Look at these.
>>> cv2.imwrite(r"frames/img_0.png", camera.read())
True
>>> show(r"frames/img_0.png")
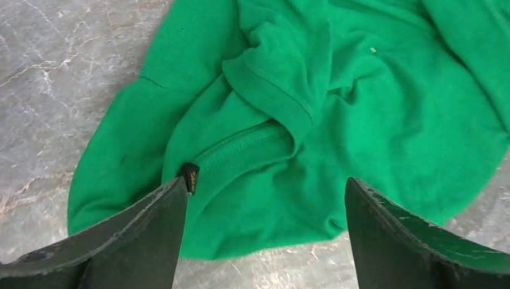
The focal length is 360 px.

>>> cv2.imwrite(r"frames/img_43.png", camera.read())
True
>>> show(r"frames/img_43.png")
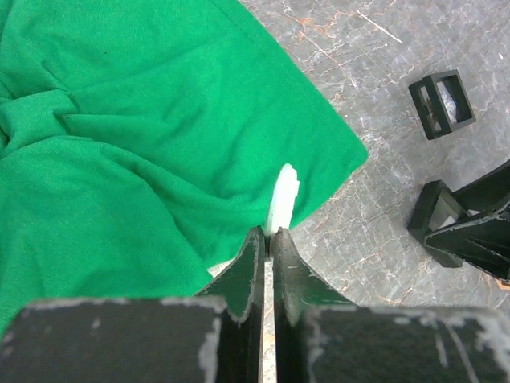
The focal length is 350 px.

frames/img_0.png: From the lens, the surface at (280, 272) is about 9 inches away.
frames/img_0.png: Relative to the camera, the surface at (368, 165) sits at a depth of 9 inches.
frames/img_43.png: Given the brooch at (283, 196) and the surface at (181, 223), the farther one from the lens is the surface at (181, 223).
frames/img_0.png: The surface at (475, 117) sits 10 inches from the camera.
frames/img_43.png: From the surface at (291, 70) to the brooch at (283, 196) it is 9 inches.
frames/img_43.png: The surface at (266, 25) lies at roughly 13 inches from the camera.
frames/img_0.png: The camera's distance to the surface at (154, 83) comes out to 8 inches.
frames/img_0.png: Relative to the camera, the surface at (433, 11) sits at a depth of 10 inches.
